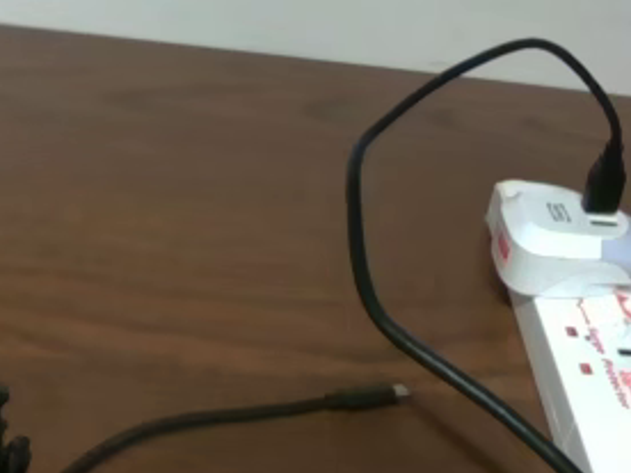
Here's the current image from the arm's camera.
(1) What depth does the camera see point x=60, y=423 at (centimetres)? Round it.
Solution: 30 cm.
